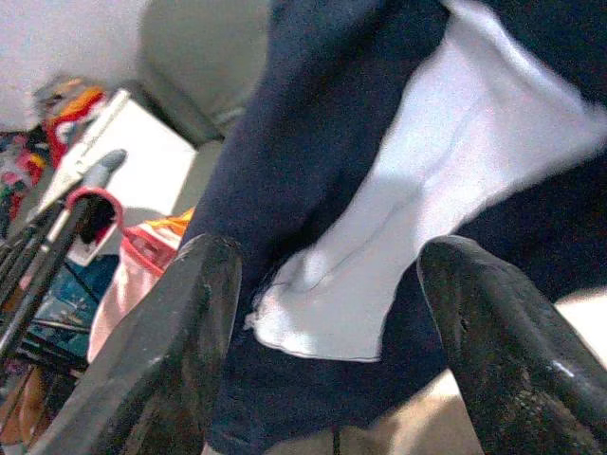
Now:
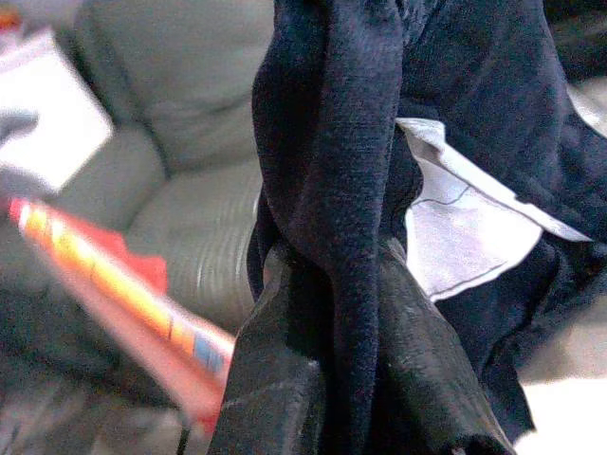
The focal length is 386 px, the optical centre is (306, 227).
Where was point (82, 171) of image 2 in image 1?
[182, 192]
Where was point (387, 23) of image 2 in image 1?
moved
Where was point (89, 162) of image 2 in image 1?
[185, 183]
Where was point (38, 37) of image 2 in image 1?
[117, 97]
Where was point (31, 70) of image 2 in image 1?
[121, 125]
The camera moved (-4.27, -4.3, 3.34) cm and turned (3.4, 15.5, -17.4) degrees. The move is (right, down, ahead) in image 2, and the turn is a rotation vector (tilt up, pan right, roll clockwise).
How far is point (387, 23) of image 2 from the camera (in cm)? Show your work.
In image 1: it moved, so can't triangulate
Depth ≈ 5.8 cm
